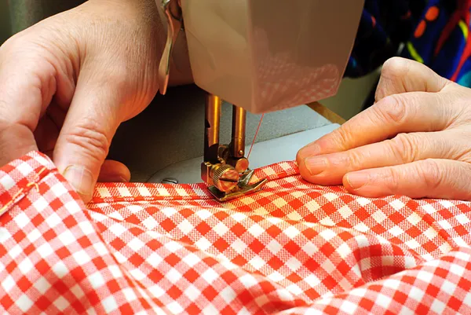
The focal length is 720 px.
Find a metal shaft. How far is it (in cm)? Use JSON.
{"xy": [212, 127], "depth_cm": 35.7}
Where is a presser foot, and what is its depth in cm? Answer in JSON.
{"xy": [237, 191], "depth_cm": 35.6}
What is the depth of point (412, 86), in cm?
40.9
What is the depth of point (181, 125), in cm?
45.2
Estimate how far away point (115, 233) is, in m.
0.300
